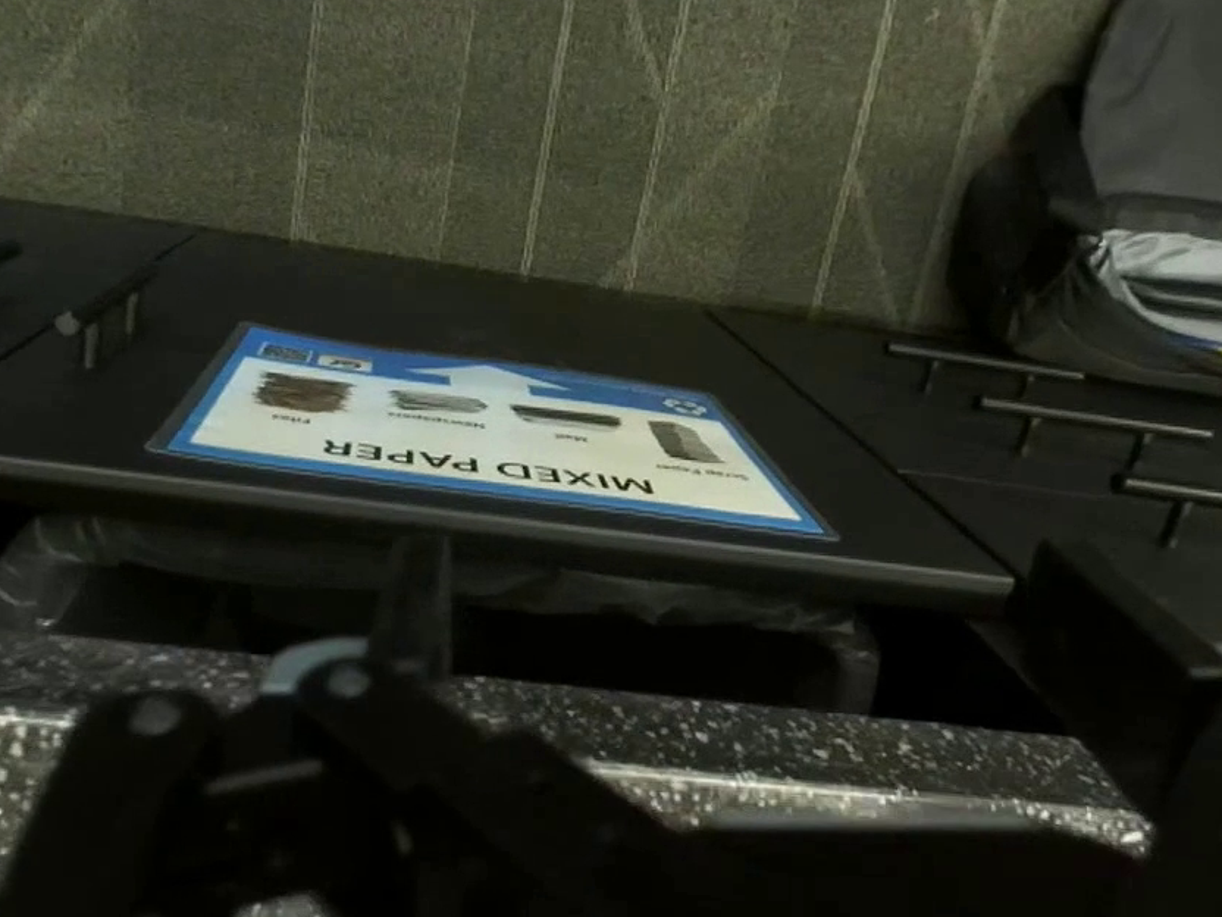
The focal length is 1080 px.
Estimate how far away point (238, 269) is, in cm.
80.1
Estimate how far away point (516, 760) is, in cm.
9.4
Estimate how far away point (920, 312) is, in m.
1.126
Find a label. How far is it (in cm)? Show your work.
Pixel: (315, 406)
Edge pixels: (195, 388), (771, 469)
Span in pixels = sqrt((771 - 195)^2 + (469 - 388)^2) = 582 px
Actual span ≈ 28.6 cm
Depth = focal length * actual span / span in pixels = 1080 * 28.6 / 582 = 53.1 cm
